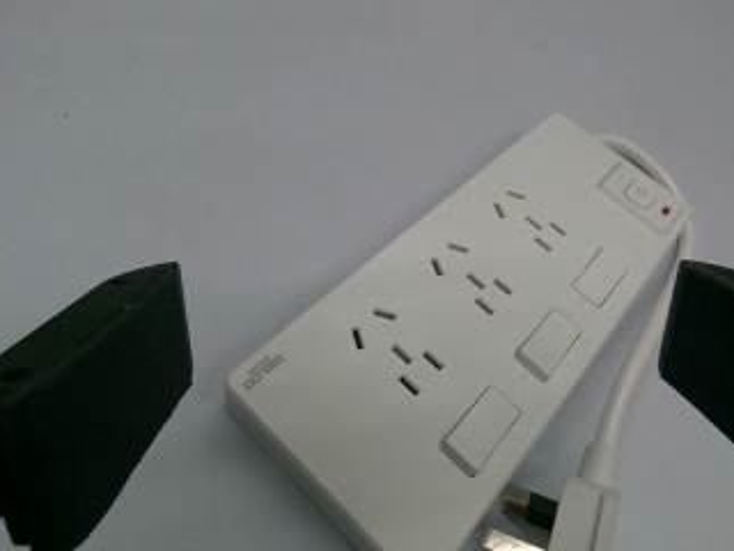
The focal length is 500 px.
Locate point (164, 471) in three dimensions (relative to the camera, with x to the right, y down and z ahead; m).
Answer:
(-0.065, 0.063, 0.163)

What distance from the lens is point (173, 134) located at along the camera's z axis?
9.24 inches

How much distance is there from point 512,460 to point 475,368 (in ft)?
0.104

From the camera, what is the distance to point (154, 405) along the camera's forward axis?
84 mm

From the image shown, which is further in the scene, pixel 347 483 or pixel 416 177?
pixel 416 177

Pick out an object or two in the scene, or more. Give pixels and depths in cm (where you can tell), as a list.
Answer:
- strip (457, 334): 17.7 cm
- cord (625, 375)

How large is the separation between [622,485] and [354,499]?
107mm

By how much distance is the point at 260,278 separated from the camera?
0.204m

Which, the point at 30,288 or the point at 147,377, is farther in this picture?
the point at 30,288

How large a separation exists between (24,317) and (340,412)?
0.390 feet

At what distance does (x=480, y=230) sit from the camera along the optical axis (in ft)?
0.669

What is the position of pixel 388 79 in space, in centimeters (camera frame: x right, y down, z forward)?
(1.3, -11.1, 28.0)

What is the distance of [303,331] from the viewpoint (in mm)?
169

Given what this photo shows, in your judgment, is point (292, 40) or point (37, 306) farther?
point (292, 40)

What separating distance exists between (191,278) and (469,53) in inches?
8.59

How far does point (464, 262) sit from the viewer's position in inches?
7.65

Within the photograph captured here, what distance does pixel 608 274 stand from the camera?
20.1cm

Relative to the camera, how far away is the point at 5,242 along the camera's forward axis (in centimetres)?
19.5
